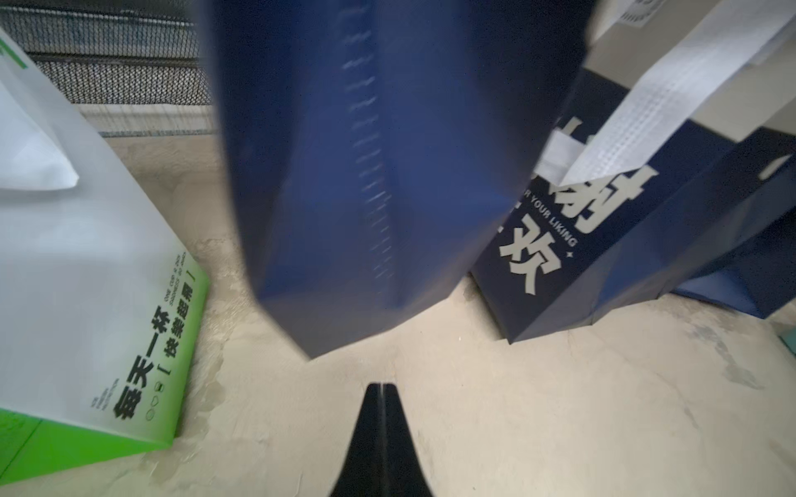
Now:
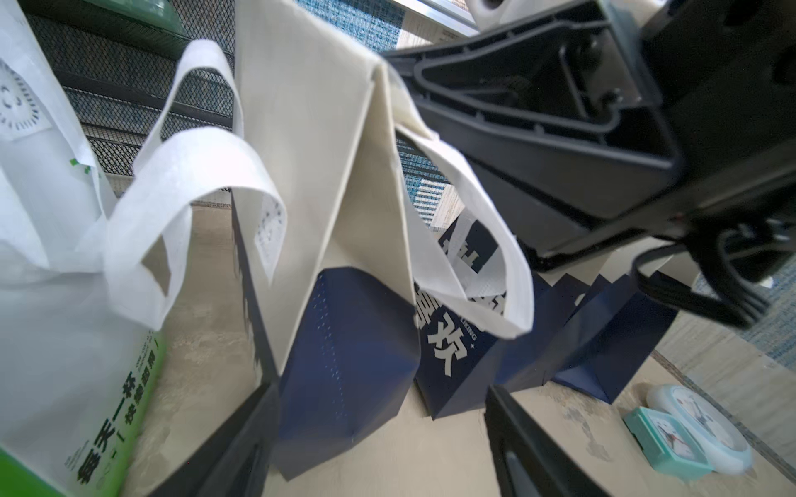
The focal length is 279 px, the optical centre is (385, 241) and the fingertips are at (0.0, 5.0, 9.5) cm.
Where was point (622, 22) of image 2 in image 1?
out of view
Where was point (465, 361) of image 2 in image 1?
[558, 276]
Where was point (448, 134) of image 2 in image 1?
out of view
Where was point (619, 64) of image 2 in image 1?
out of view
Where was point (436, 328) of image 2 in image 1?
[512, 236]
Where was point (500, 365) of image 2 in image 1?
[606, 279]
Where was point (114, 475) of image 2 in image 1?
[166, 406]
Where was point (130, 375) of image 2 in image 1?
[159, 310]
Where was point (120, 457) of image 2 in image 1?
[170, 389]
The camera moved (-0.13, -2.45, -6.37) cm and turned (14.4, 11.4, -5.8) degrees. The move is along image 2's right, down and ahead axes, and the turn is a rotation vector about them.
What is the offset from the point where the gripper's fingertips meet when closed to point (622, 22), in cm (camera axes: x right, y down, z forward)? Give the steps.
Match in image 1: out of view, so can't triangulate
Estimated depth ≈ 8.4 cm
Right of the camera ≈ 7.2 cm
Down from the camera ≈ -6.2 cm
Offset = (right, down, depth) − fingertips = (7.2, -6.2, 8.4) − (0.0, 5.0, 9.5) = (7.2, -11.2, -1.1) cm
Is that point where the fingertips would close? no
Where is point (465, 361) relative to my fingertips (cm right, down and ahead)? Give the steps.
Match in image 1: (558, 276)
Lens distortion: small
Corrected for the turn = (558, 276) rotated by (-14.4, -11.4, 5.8) degrees = (490, 359)
Parallax in x = 490 − 465 = 25 px
Pixels from centre = 490 − 385 = 105 px
Depth = (focal length × move right − pixels from centre × move ahead) ÷ parallax = (279 × (-0.13) − 105 × (-6.37)) ÷ 25 = (-36.27 − (-668.85)) ÷ 25 = 632.58 ÷ 25 = 25.3 cm
Right of the camera ≈ 7.3 cm
Down from the camera ≈ 10.2 cm
Offset = (right, down, depth) − fingertips = (7.3, 10.2, 25.3) − (0.0, 5.0, 9.5) = (7.3, 5.2, 15.8) cm
Is that point where the fingertips would close? no
